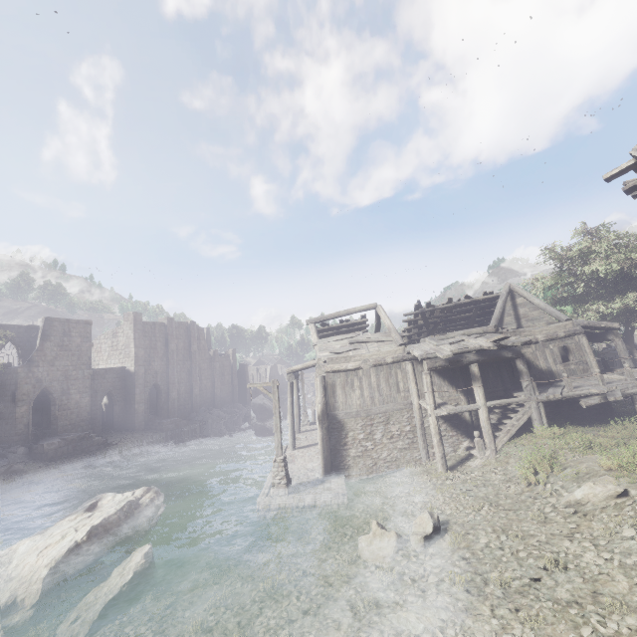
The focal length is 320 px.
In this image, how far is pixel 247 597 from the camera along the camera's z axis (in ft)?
28.7

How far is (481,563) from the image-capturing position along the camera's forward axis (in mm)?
7840

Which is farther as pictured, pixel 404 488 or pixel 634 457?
pixel 404 488

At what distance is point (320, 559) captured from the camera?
32.4 feet

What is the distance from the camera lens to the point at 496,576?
23.2 ft

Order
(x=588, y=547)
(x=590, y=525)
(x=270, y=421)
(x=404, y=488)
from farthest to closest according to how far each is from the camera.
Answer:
(x=270, y=421)
(x=404, y=488)
(x=590, y=525)
(x=588, y=547)

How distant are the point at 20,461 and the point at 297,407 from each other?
65.0 ft

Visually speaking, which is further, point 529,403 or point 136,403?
point 136,403

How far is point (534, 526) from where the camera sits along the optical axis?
8.70m

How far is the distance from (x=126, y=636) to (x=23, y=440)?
2346cm

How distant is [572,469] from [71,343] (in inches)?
1378

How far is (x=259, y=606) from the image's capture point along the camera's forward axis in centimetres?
830

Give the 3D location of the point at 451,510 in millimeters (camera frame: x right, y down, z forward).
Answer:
(4543, 6551, 10891)

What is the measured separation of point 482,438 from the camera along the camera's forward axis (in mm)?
15742

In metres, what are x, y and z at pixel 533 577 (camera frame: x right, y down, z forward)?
(4.66, 5.61, 6.89)

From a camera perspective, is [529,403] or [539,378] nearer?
[529,403]

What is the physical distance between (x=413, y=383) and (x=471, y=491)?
19.2 ft

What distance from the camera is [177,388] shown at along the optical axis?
133ft

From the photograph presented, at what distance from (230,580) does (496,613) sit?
24.1ft

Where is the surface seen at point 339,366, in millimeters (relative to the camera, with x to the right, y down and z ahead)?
(1158, 2612, 17234)

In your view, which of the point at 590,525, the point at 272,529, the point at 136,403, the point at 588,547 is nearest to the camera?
the point at 588,547

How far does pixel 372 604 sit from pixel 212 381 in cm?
4374

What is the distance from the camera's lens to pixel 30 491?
60.8ft
